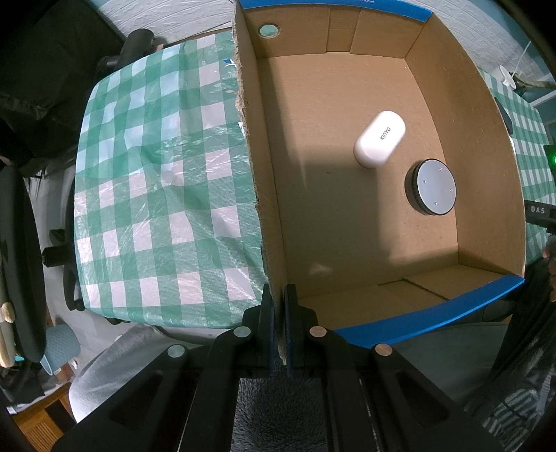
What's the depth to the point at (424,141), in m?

Approx. 0.200 m

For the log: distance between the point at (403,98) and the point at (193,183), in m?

Approx. 0.285 m

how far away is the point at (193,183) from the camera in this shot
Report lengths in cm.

Approx. 22.2 cm

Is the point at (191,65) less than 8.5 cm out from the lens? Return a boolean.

False

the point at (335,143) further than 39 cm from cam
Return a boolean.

False

